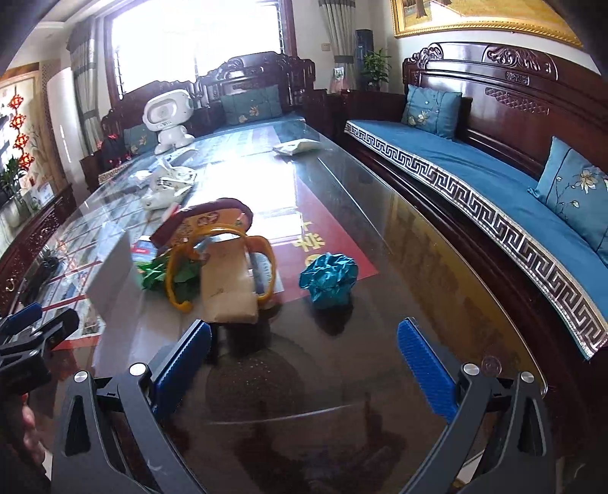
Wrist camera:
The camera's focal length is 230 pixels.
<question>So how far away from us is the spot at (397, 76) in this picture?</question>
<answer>About 1.42 m</answer>
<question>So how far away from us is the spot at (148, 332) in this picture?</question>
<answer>About 0.19 m</answer>
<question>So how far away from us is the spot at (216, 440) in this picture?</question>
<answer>About 0.12 m</answer>
